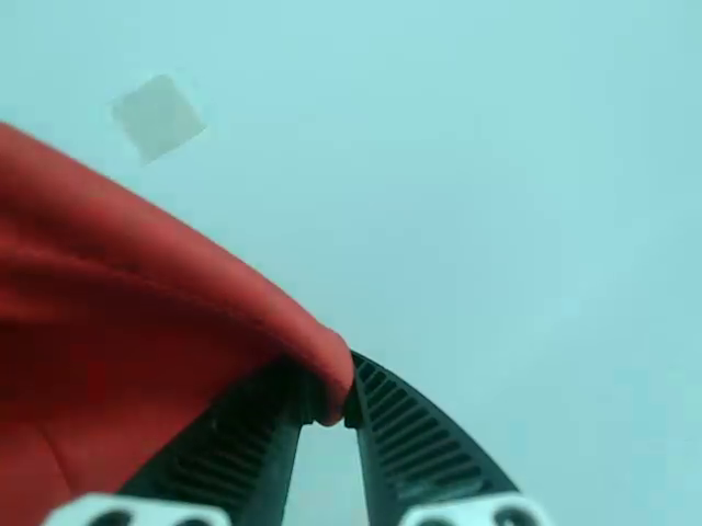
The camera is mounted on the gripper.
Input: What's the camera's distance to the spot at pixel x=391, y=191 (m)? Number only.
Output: 0.40
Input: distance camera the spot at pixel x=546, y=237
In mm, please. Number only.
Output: 406
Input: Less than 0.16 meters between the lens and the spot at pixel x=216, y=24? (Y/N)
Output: N
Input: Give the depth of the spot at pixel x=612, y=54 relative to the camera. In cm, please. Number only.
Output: 41
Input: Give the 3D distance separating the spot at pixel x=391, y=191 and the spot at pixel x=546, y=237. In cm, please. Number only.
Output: 13
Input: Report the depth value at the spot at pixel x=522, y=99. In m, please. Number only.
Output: 0.40
